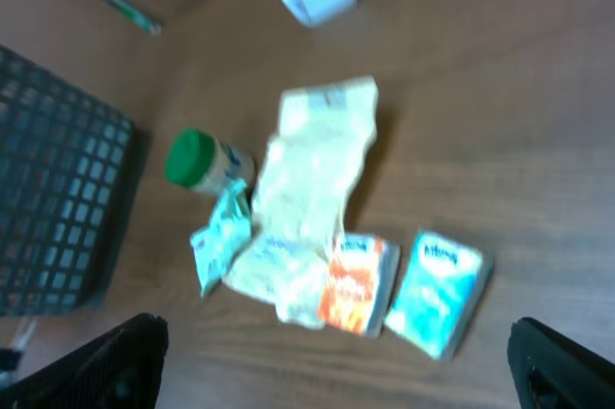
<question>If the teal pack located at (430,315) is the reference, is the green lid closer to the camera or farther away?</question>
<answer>farther</answer>
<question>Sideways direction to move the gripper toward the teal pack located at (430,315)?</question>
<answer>right</answer>
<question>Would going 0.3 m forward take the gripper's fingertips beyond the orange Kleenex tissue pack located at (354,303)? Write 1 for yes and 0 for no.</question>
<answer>1</answer>
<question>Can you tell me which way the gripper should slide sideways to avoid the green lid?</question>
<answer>right</answer>
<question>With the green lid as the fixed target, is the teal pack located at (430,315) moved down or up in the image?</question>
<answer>up</answer>
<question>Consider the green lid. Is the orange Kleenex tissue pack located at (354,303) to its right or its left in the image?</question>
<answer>right</answer>
